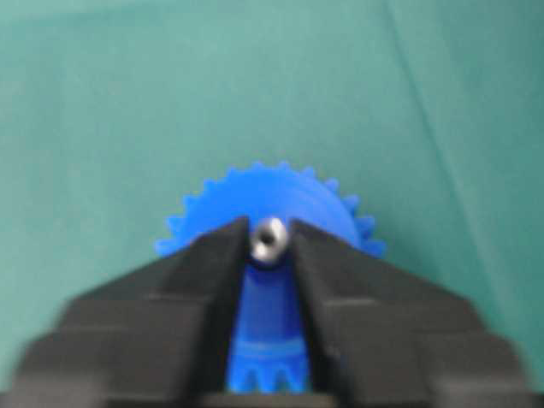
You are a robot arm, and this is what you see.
**Question:** Is the bright blue plastic toothed gear located at column 272, row 204 nearer to the point the photo was taken from than point column 337, row 39? Return a boolean.
**Answer:** True

**Question:** closest to cam between point column 435, row 267 and point column 161, row 34?
**Answer:** point column 435, row 267

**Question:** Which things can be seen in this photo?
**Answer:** A blue gear, a small shiny metal piece, dark gripper fingers and a green surface.

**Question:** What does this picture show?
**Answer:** A blurry close-up shows dark gripper fingers around a small shiny metal piece in front of a blue toothed gear, with a green surface behind.

